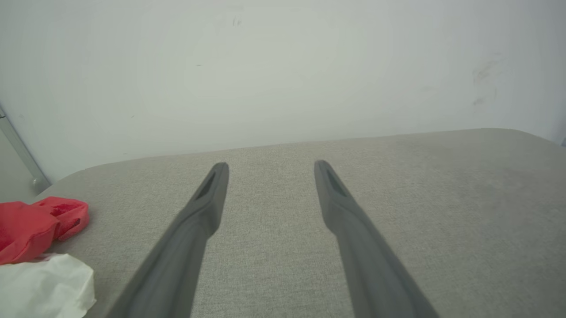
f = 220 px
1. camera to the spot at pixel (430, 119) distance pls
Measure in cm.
69.6
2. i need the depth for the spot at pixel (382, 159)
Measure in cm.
39.0
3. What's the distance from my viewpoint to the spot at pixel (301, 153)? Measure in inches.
17.1
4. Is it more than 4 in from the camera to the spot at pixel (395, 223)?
Yep
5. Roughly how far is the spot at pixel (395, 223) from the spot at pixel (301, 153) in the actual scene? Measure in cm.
21.8
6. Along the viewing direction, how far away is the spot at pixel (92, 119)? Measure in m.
0.584
